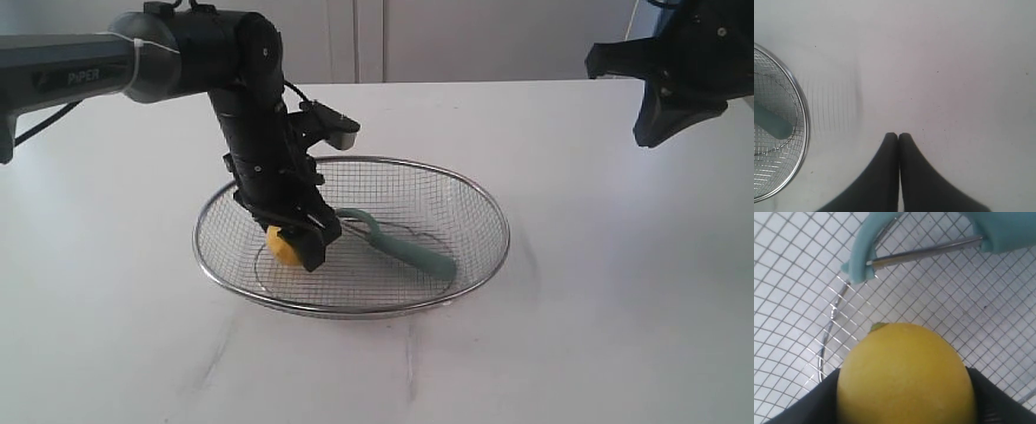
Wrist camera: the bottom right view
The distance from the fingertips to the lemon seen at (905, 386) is 1.6 inches.
